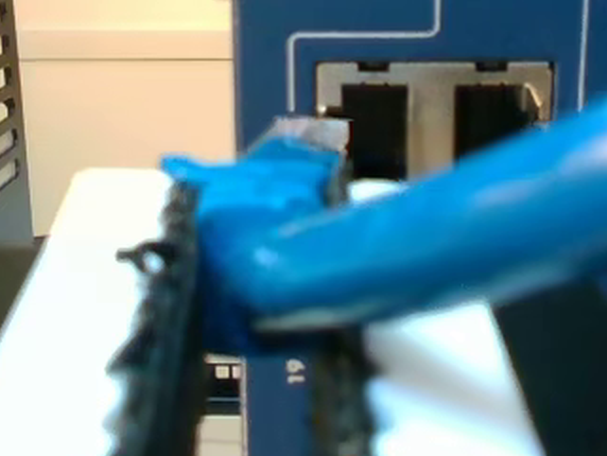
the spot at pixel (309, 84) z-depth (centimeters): 12.6
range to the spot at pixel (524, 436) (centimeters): 7.3
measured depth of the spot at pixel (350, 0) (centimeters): 12.3
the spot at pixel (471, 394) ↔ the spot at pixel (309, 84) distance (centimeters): 5.8
